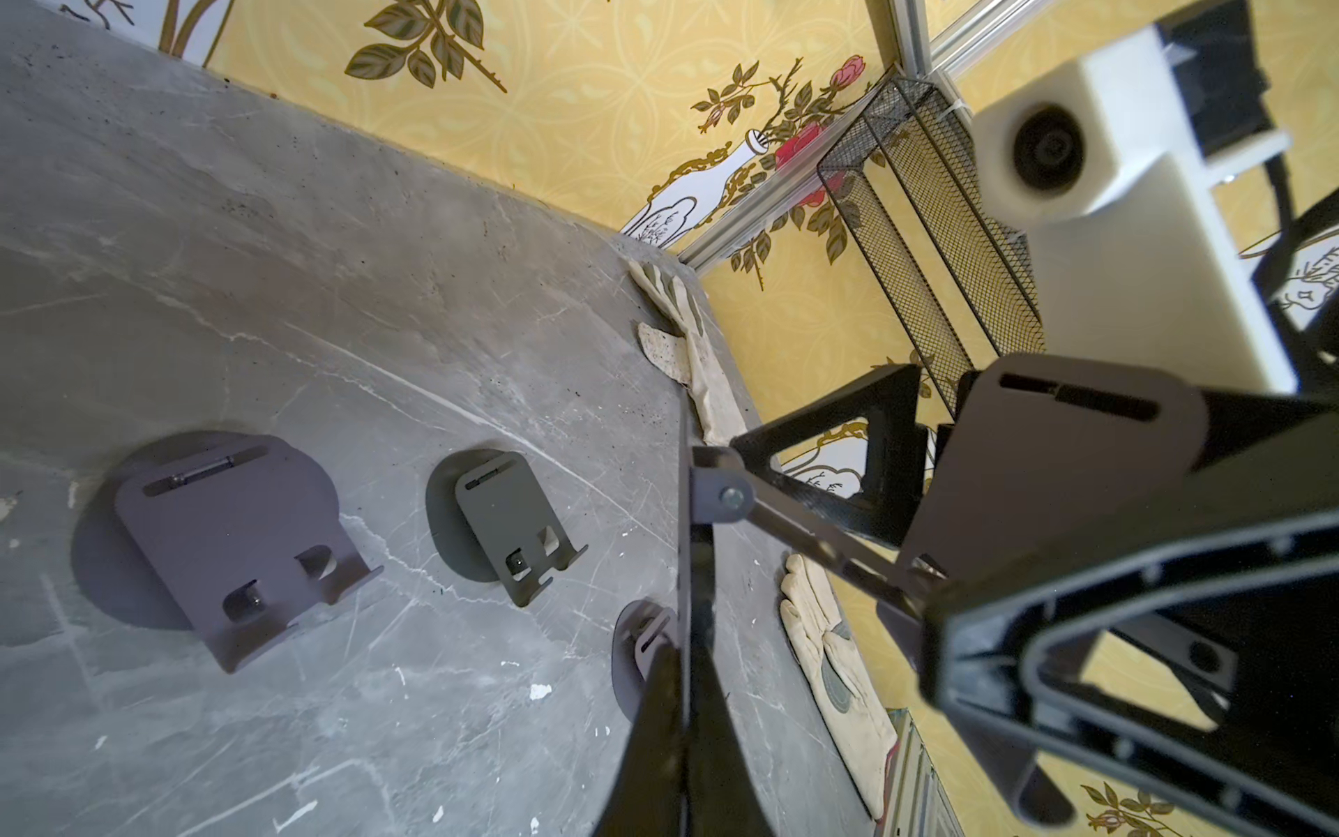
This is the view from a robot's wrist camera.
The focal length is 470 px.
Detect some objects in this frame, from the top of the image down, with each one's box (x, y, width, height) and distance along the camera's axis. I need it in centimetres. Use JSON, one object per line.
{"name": "black wire mesh basket", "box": [818, 76, 227, 341], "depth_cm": 58.6}
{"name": "white glove", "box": [628, 261, 118, 185], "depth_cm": 55.9}
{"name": "dark gray phone stand", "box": [114, 436, 268, 237], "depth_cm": 19.9}
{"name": "dark gray phone stand", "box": [455, 452, 132, 155], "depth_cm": 29.8}

